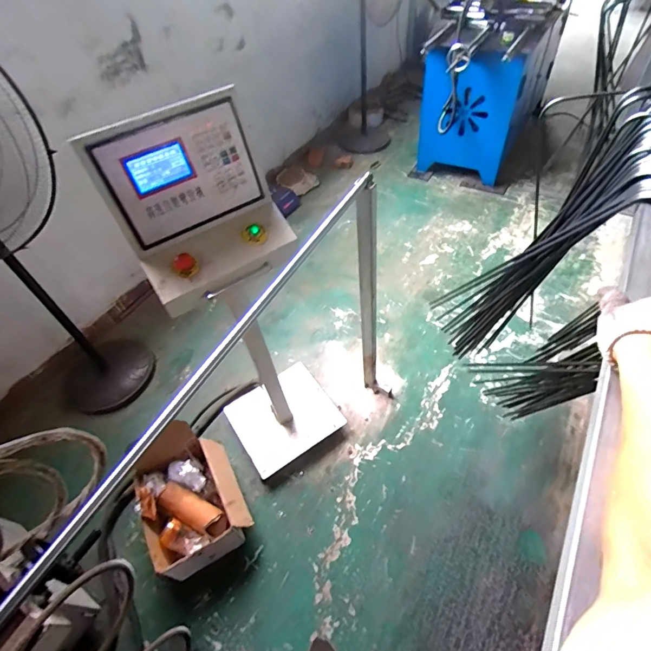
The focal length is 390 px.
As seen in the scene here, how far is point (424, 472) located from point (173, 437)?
96.3 cm

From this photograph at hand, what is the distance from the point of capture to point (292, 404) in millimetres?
1666

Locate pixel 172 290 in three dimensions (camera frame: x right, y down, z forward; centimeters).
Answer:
(-34.4, -8.0, 88.8)

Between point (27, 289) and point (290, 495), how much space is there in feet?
3.902

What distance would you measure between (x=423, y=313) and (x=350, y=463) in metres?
0.857

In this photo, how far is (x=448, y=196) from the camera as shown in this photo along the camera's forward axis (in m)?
2.633

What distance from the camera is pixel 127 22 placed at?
58.78 inches

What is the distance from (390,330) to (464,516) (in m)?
0.875

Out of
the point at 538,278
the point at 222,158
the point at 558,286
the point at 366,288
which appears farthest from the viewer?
the point at 558,286

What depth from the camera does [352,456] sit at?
159.2 centimetres

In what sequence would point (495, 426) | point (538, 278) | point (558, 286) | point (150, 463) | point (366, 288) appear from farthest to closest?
point (558, 286)
point (495, 426)
point (150, 463)
point (366, 288)
point (538, 278)

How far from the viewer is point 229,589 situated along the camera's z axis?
1.342 metres

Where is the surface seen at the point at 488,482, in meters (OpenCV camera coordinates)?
(0.620, 0.599, 1.503)

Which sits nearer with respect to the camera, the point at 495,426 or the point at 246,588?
the point at 246,588

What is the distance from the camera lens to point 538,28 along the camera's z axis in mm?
2075

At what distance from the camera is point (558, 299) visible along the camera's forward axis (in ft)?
6.443

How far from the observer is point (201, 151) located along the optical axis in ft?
2.903

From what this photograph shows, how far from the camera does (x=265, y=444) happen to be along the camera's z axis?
1.616 metres

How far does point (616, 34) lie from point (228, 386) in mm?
2168

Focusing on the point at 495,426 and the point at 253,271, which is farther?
the point at 495,426

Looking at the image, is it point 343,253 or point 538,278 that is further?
point 343,253

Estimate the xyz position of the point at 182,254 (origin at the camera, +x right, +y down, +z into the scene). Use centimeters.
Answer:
(-33.2, -16.5, 91.6)

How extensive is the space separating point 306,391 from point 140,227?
103.1 cm
